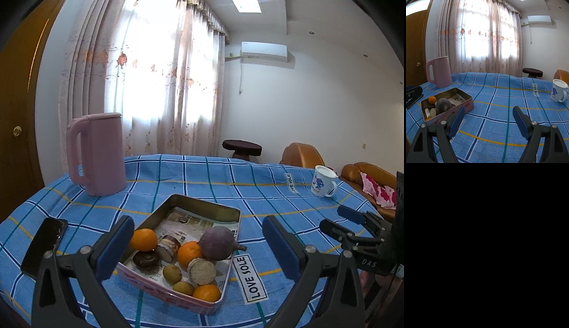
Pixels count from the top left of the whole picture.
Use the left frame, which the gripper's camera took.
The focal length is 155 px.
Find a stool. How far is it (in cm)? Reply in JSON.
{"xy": [241, 146], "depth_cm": 209.0}
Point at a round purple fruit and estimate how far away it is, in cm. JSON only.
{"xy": [217, 243], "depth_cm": 17.3}
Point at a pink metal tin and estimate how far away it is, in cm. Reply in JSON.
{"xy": [210, 205], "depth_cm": 30.6}
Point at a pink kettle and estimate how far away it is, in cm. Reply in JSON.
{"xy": [99, 154], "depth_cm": 32.5}
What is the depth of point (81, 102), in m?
0.64
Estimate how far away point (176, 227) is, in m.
0.29
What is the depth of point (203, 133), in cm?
220.7
